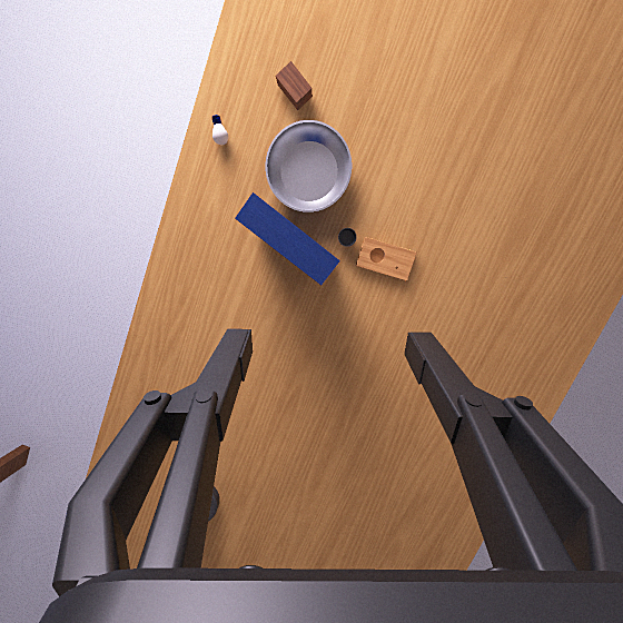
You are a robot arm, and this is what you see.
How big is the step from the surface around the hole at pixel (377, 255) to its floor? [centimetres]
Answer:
0.9 centimeters
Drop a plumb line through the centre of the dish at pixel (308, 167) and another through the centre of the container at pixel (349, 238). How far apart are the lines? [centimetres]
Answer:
12.6 centimeters
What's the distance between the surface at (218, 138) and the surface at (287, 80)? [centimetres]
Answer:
13.9 centimeters
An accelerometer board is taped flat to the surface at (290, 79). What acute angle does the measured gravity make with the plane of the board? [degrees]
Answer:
90°
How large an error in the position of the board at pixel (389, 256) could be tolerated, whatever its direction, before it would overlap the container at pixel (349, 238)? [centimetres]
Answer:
1.5 centimeters
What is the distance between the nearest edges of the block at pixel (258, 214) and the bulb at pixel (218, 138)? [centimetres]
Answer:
12.4 centimeters
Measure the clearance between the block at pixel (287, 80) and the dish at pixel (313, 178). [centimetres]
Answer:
3.0 centimeters
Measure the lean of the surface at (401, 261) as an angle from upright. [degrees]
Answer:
89°
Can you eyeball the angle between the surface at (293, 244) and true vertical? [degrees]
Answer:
90°
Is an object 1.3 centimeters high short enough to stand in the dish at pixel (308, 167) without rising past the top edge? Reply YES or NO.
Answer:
YES
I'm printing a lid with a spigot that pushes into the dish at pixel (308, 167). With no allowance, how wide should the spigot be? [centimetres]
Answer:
13.2 centimeters
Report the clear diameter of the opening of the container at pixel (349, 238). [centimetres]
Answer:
2.9 centimeters
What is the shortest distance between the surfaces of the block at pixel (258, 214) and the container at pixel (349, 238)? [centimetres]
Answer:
2.6 centimeters
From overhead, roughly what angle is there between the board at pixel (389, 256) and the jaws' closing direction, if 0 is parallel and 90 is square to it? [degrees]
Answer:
15°
